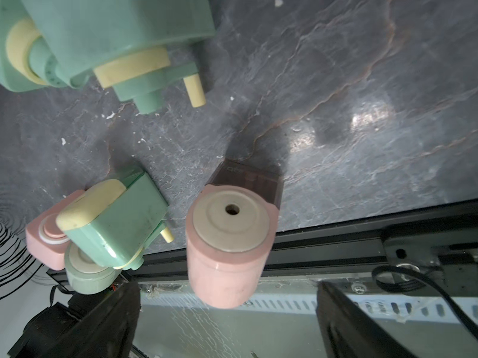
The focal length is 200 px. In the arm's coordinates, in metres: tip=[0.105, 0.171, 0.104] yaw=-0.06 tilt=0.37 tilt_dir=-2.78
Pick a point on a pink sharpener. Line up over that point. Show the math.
Pink sharpener: pixel (232, 218)
Spot straight below the gripper: (237, 266)
Offset right in the image ≈ -0.010 m
Offset up in the image ≈ 0.011 m
Image right, in the arm's axes = (cos(yaw), sin(yaw)) = (cos(-0.06), sin(-0.06)) = (0.998, -0.060)
Image up, in the arm's axes = (-sin(yaw), cos(yaw)) = (0.060, 0.998)
Move = offset right × image right + offset up × image up = -0.010 × (0.998, -0.060) + 0.011 × (0.060, 0.998) = (-0.009, 0.012) m
New position = tip + move = (0.105, 0.171) + (-0.009, 0.012) = (0.096, 0.183) m
Distance to move = √((-0.009)² + 0.012²) = 0.015 m
Lined up already (within 0.02 m)? 0.015 < 0.02, so yes
